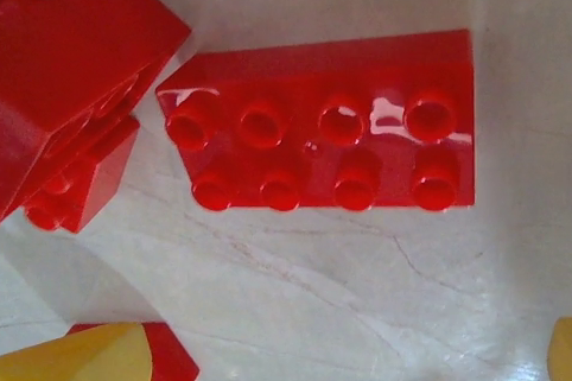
length (the red eight-stud brick) (cm) = 5.9
the red eight-stud brick breadth (cm) = 3.5
the red eight-stud brick camera depth (cm) = 8.8
